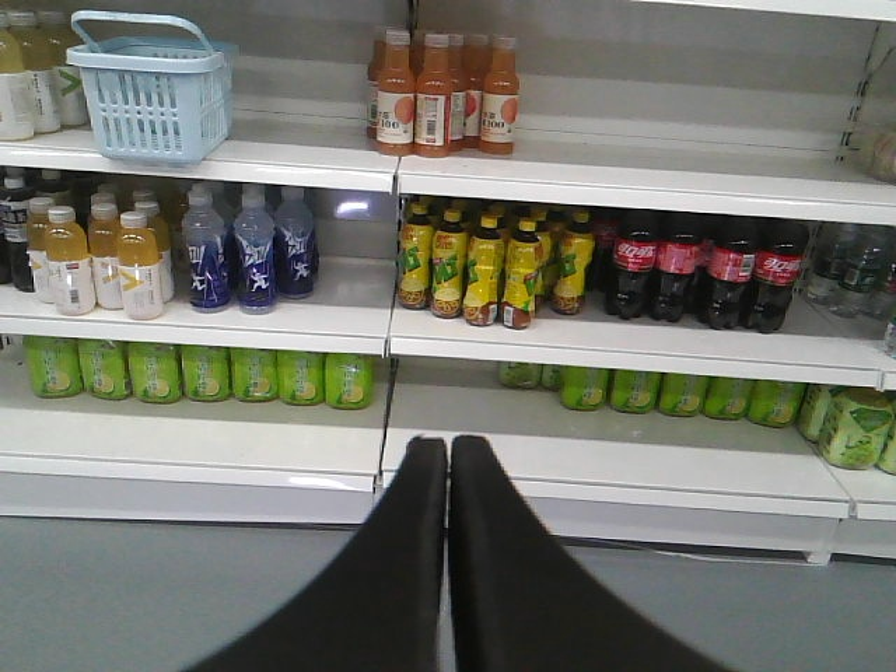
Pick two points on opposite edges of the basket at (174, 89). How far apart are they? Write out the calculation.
Real size ≈ 23.7 cm
Edge pixels: (83, 83), (231, 93)
Size in pixels = √((231 - 83)² + (93 - 83)²) = 148 px
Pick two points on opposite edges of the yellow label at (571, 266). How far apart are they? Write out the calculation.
Real size ≈ 12.9 cm
Edge pixels: (565, 297), (579, 235)
Size in pixels = √((579 - 565)² + (297 - 235)²) = 64 px
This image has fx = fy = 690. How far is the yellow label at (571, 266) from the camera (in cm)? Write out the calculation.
Depth = focal length × real size / size in pixels = 690 × 12.9 / 64 = 139.1 cm
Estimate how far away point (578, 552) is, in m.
1.37
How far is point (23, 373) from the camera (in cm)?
149.4
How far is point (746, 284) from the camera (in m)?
1.33
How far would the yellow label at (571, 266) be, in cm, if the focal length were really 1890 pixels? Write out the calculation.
Depth = focal length × real size / size in pixels = 1890 × 12.9 / 64 = 381.0 cm
